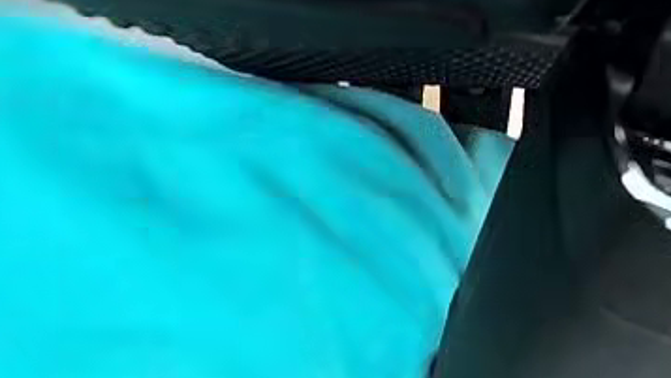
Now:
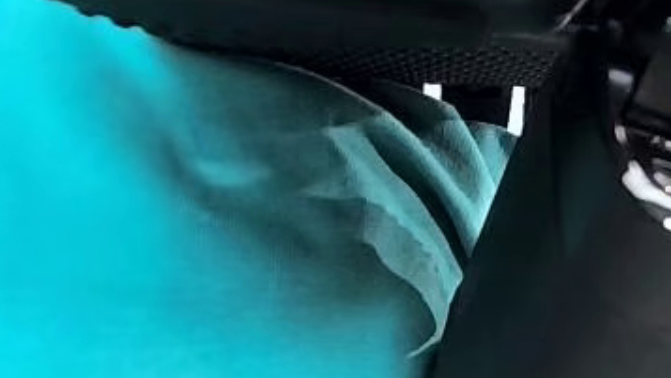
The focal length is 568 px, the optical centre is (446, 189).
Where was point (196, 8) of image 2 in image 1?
on the gripper
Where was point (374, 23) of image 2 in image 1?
on the gripper
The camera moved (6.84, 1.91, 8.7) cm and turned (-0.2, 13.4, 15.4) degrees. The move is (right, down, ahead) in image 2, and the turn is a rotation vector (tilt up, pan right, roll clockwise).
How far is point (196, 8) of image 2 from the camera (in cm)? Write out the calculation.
Match in image 1: it moves with the camera, so can't triangulate
Estimated depth ≈ 7.0 cm
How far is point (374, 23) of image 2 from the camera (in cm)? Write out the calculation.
Match in image 1: it moves with the camera, so can't triangulate
Estimated depth ≈ 7.1 cm
